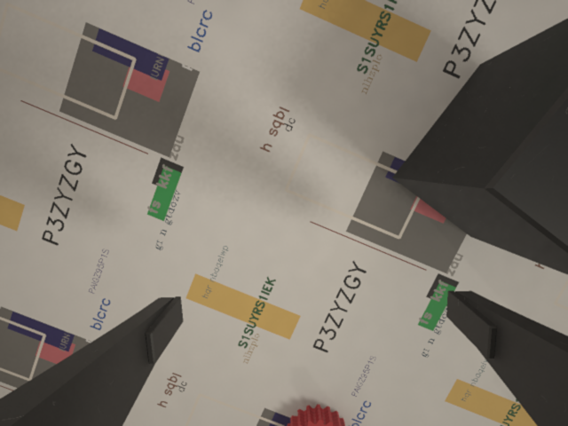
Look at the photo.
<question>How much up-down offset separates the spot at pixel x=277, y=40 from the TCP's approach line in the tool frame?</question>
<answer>Up: 12.0 cm.</answer>
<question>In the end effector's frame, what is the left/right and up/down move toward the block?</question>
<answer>Right: 5.6 cm and up: 6.0 cm.</answer>
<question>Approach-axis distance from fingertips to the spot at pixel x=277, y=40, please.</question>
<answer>6.4 cm.</answer>
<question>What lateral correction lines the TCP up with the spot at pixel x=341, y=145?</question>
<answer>Right: 1.9 cm.</answer>
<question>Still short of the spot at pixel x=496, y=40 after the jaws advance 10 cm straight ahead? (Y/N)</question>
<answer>N.</answer>
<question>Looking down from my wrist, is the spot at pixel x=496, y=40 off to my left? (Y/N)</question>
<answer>N.</answer>
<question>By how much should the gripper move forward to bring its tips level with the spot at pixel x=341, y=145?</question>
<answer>6.3 cm.</answer>
